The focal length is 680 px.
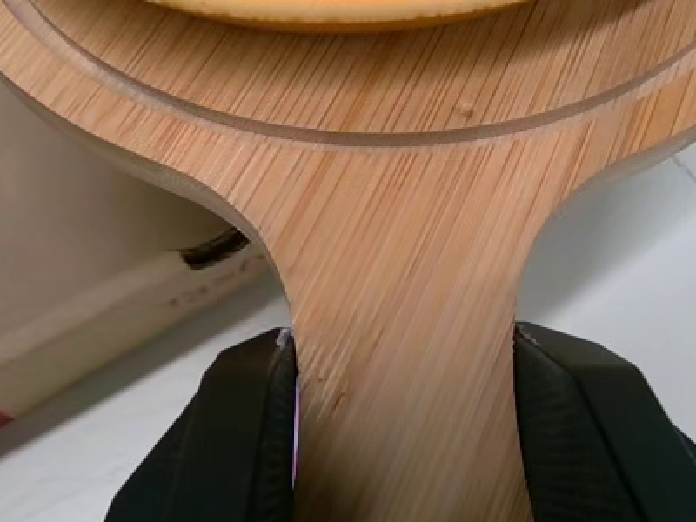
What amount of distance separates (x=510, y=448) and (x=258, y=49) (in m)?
0.07

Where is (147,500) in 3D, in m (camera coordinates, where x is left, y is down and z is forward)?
(0.019, 0.023, 0.065)

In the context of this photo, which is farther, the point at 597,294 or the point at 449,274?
the point at 597,294

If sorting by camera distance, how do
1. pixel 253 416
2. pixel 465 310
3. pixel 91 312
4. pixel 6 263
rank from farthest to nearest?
pixel 6 263 → pixel 91 312 → pixel 465 310 → pixel 253 416

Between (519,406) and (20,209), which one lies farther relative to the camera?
(20,209)

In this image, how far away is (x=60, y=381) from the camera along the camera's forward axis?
16.1 centimetres

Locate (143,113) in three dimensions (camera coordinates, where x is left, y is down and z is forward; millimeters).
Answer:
(34, -24, 112)

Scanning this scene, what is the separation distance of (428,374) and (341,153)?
3.8 centimetres

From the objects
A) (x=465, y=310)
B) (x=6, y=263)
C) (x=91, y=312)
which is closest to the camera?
(x=465, y=310)

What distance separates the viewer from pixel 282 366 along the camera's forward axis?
85mm

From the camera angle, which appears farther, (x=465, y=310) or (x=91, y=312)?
(x=91, y=312)

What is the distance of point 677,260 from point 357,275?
0.574ft

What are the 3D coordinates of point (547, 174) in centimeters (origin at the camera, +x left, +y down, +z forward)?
(-3.0, -1.3, 10.4)

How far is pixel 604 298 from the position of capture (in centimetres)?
22.1

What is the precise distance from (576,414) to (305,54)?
7.2 cm

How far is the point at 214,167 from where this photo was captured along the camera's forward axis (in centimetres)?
10.8

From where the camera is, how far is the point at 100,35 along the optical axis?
11.6 cm

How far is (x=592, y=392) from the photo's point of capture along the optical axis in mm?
71

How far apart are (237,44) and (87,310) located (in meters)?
0.07

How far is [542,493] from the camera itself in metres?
0.08

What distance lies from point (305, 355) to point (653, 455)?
0.05m

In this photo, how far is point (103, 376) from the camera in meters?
0.18

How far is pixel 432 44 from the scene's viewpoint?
11.1 cm
